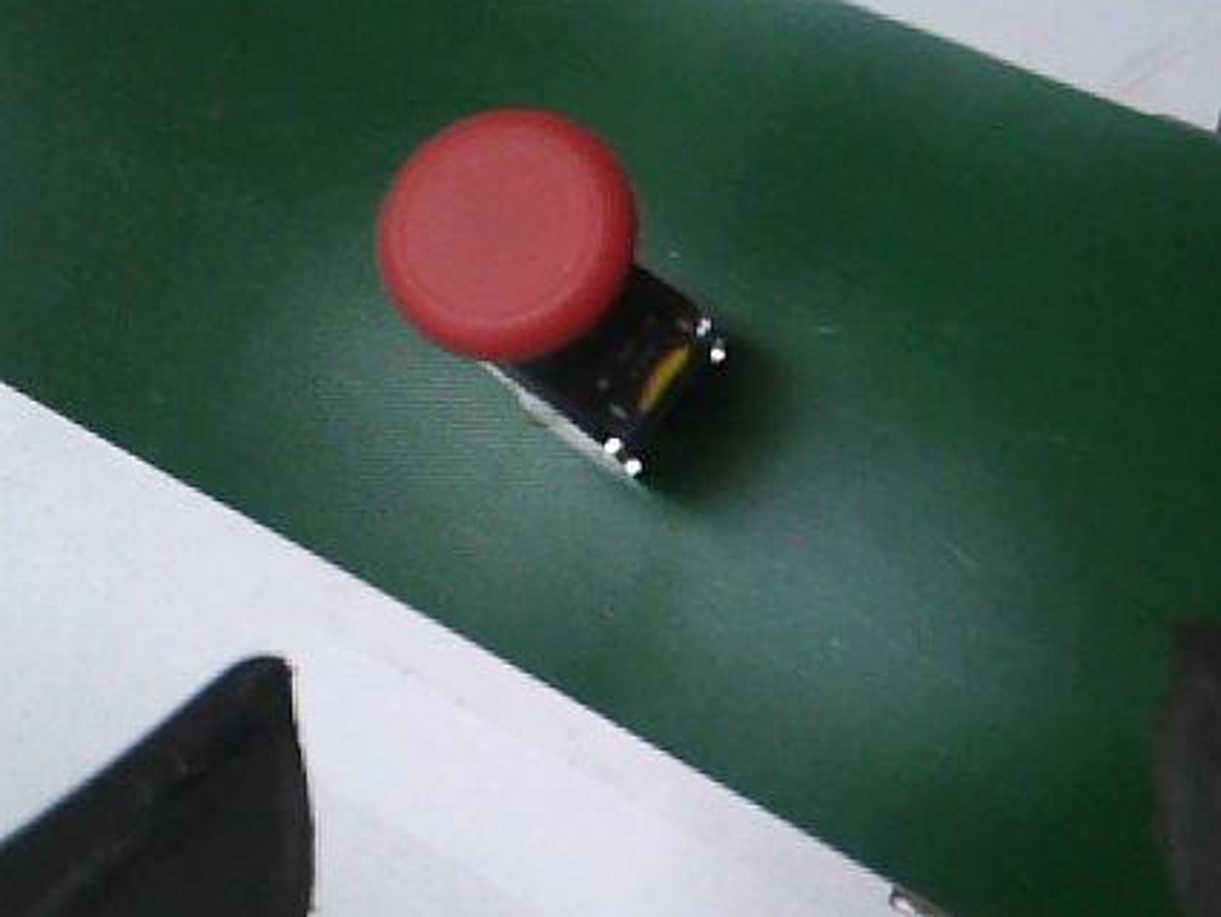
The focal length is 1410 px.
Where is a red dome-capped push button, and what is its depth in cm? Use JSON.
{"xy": [508, 224], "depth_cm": 18.7}
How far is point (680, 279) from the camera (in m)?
0.274
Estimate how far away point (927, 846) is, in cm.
23.6
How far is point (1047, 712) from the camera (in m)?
0.240
